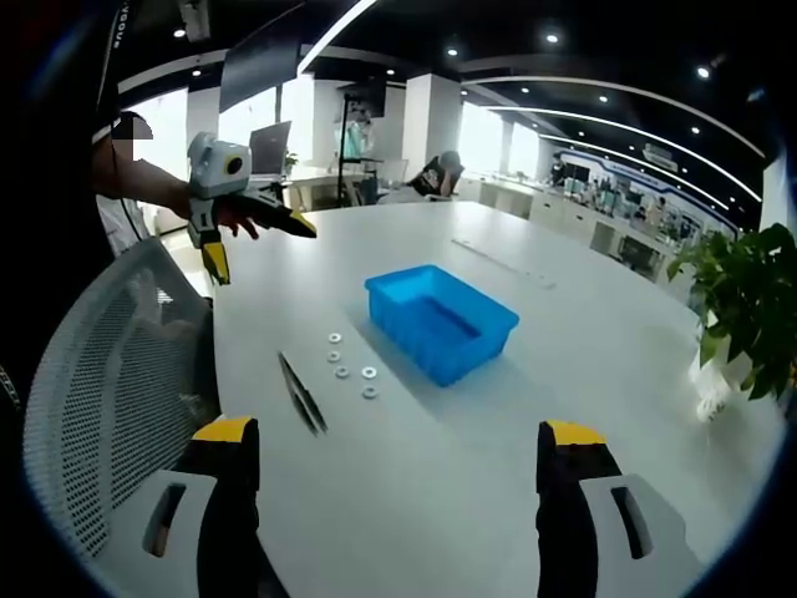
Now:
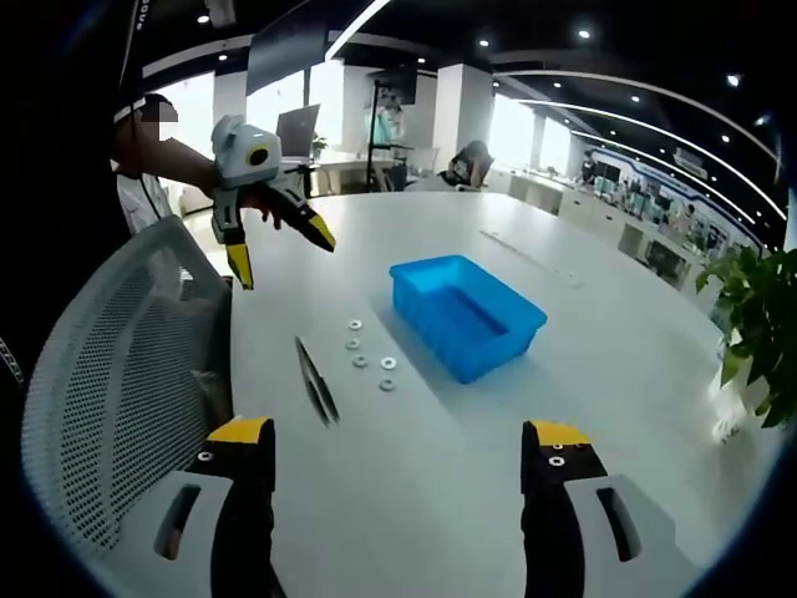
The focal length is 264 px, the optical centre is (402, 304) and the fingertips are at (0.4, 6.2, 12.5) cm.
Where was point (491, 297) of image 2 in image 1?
[464, 303]
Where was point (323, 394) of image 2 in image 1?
[309, 405]
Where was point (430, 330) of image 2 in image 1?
[407, 339]
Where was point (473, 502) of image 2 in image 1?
[462, 500]
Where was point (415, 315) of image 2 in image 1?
[392, 325]
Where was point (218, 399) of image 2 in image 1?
[206, 417]
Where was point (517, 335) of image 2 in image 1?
[491, 338]
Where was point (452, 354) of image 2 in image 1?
[430, 360]
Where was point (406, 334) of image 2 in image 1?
[384, 344]
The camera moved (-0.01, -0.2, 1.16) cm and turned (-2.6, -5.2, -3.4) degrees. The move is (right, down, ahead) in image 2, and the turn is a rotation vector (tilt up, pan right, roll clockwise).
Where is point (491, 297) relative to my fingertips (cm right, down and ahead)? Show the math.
Same point in image 1: (464, 303)
Lens distortion: small
Corrected for the turn = (464, 303) rotated by (2.6, 5.2, 3.4) degrees = (490, 295)
Shift in y = 295 - 297 = -2 px, too small to triangulate
Depth by eye ≈ 33.3 cm
Right of the camera ≈ 11.7 cm
Down from the camera ≈ -0.9 cm
From the fingertips = (right, down, depth) - fingertips = (11.7, -0.9, 33.3) - (0.4, 6.2, 12.5) = (11.3, -7.1, 20.8) cm
Would the fingertips close on that exact spot? no
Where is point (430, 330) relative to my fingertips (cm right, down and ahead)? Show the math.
Same point in image 1: (407, 339)
Lens distortion: small
Corrected for the turn = (407, 339) rotated by (2.6, 5.2, 3.4) degrees = (429, 328)
Shift in y = 328 - 330 = -2 px, too small to triangulate
Depth by eye ≈ 28.0 cm
Right of the camera = (x - centre x) * depth / focal length = (430 - 402) * 28.0 / 264 = 3.0 cm
Down from the camera = (y - centre y) * depth / focal length = (330 - 304) * 28.0 / 264 = 2.8 cm
From the fingertips = (right, down, depth) - fingertips = (3.0, 2.8, 28.0) - (0.4, 6.2, 12.5) = (2.6, -3.4, 15.5) cm
Would the fingertips close on that exact spot? no
